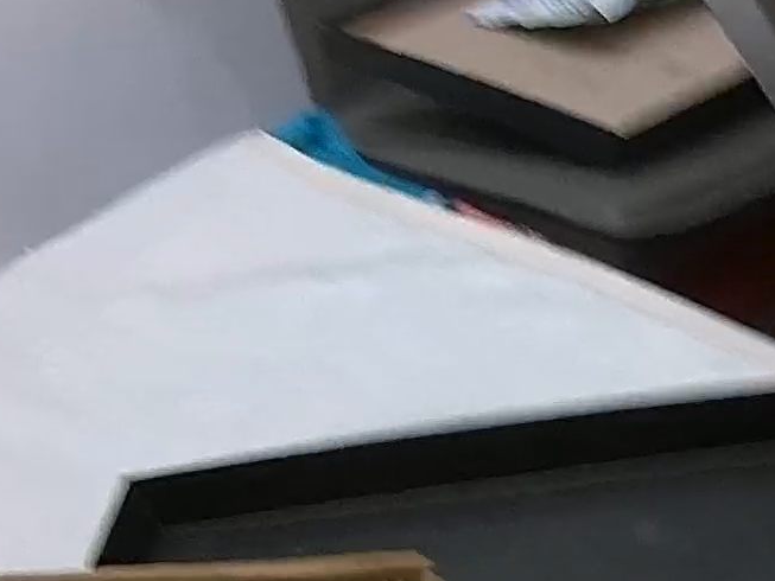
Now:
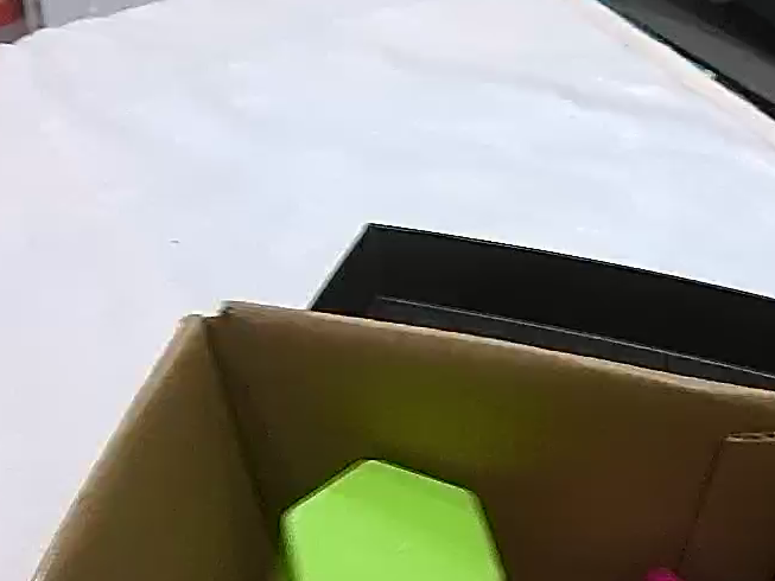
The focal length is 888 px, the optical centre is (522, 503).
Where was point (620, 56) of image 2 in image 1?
[352, 218]
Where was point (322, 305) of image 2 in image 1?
[103, 556]
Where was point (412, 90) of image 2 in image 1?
[179, 323]
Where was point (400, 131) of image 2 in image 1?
[172, 368]
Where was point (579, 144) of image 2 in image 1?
[320, 324]
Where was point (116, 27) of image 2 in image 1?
out of view
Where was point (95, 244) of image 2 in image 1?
out of view
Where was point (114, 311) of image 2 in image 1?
out of view
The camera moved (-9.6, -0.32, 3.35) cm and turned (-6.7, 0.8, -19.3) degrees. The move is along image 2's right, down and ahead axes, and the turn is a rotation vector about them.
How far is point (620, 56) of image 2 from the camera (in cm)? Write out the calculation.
Match in image 1: (352, 218)
Lens distortion: too large to triangulate
Estimated depth ≈ 47.0 cm
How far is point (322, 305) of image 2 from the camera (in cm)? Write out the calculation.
Match in image 1: (103, 556)
Lens distortion: too large to triangulate
Estimated depth ≈ 28.1 cm
